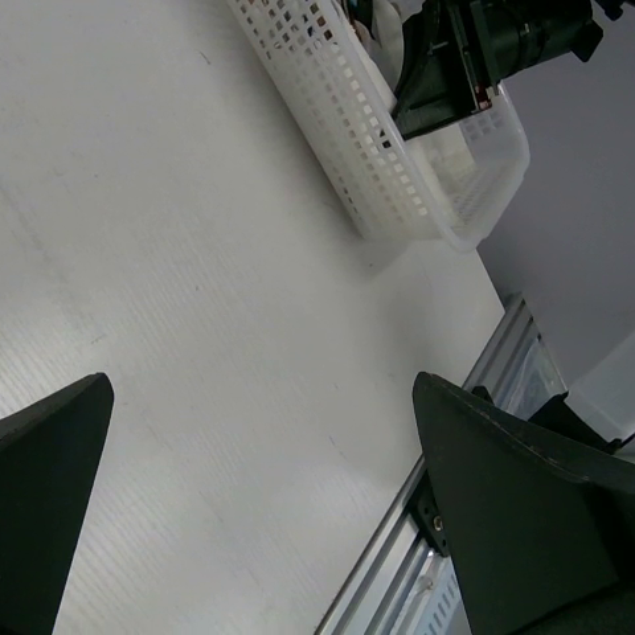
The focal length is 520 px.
claw tip to the basket at pixel (x=369, y=146) distance = 33.2 cm.
